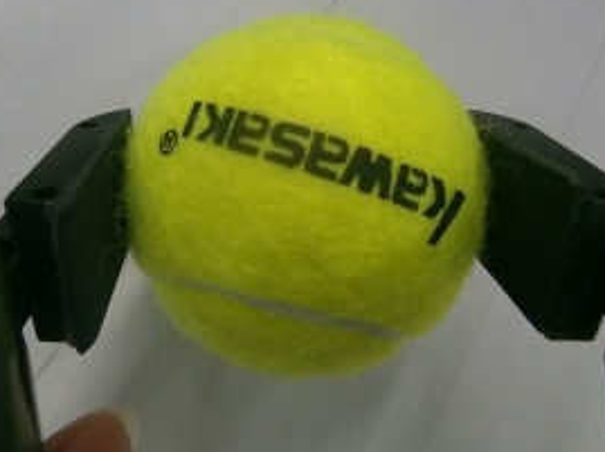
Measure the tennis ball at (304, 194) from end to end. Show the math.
Physical size: about 6.5 cm
Edge pixels: (304, 16), (304, 374)
Size in the image = 374 - 16 = 358 px
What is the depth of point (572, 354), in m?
0.137
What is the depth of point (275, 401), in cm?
12.1
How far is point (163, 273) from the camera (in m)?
0.088
